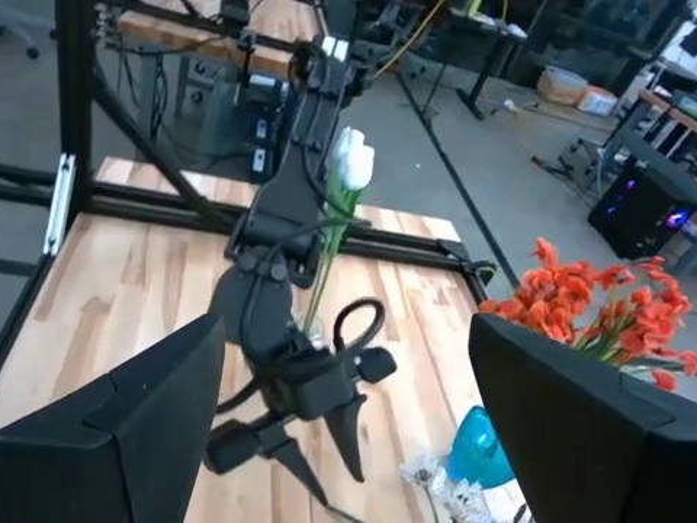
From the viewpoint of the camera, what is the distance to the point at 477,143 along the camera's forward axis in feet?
13.54

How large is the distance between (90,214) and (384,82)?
13.971 feet

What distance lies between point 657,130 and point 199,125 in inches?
128.42

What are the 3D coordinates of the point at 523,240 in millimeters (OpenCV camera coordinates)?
(1093, -134, 3048)

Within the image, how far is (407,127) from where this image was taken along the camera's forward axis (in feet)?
12.71

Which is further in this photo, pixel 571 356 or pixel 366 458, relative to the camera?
pixel 366 458

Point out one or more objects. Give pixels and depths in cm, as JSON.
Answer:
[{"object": "white tulip", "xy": [350, 160], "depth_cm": 45.4}]

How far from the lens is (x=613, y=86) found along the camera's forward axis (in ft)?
17.04

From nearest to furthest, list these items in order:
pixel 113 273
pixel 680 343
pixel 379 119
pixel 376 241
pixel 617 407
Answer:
pixel 617 407 < pixel 113 273 < pixel 376 241 < pixel 680 343 < pixel 379 119

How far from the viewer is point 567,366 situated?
8.0cm

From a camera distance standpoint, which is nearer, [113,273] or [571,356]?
[571,356]

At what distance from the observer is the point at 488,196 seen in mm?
3377

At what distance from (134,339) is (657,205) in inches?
136.77

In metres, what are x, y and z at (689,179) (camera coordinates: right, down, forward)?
(2.183, -0.528, 3.169)

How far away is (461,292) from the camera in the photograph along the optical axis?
924mm

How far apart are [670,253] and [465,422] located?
3.36 meters

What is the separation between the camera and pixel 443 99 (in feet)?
15.72

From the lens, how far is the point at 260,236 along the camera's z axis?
1.353 ft
